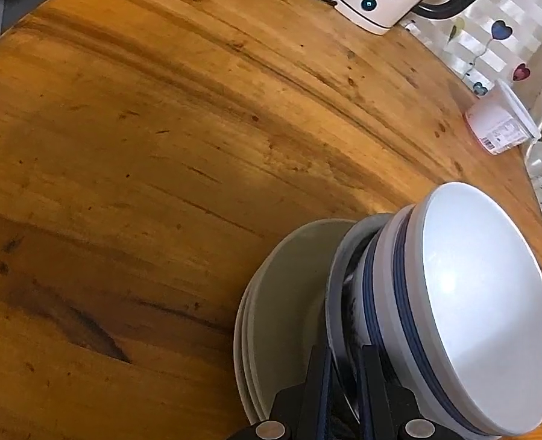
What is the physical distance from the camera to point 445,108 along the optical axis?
49.7 cm

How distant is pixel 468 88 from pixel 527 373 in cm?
70.8

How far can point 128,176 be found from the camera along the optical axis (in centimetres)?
18.6

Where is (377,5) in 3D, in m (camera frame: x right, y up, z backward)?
(0.130, 0.302, -0.437)

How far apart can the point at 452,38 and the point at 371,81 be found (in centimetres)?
41.1

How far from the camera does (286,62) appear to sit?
313mm

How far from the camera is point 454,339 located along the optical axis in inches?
3.99

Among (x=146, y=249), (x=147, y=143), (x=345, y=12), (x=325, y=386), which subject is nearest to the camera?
(x=325, y=386)

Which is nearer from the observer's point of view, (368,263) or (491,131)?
(368,263)

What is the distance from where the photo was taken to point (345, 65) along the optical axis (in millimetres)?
372

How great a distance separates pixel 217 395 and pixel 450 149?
410 mm

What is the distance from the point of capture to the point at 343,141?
29.9 cm

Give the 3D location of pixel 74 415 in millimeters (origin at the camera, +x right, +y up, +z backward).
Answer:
(-85, -74, -121)

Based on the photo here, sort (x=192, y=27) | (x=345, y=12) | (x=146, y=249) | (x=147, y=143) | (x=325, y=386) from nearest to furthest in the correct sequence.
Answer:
(x=325, y=386) < (x=146, y=249) < (x=147, y=143) < (x=192, y=27) < (x=345, y=12)

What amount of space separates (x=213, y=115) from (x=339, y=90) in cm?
15.4

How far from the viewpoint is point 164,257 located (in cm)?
17.6

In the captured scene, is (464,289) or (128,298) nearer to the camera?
(464,289)

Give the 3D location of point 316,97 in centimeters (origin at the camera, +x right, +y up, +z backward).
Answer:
(3.7, 10.7, -31.0)

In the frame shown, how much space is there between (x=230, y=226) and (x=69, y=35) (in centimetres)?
17.9

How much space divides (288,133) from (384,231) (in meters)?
0.15

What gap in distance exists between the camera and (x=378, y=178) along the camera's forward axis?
0.30 metres

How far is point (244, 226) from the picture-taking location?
20.9 centimetres
